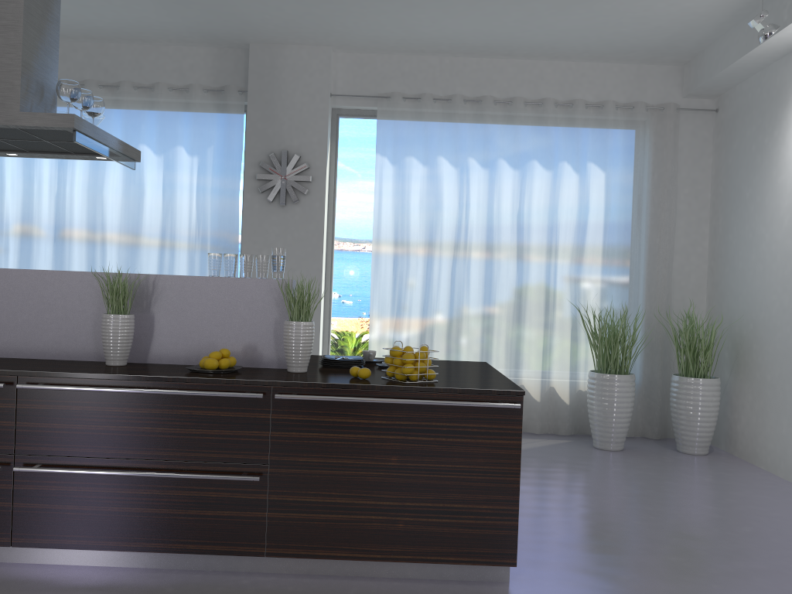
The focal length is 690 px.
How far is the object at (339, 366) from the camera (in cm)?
366.3
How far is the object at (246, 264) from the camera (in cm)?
347.9
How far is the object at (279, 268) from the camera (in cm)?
347.9
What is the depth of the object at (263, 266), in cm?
347.9
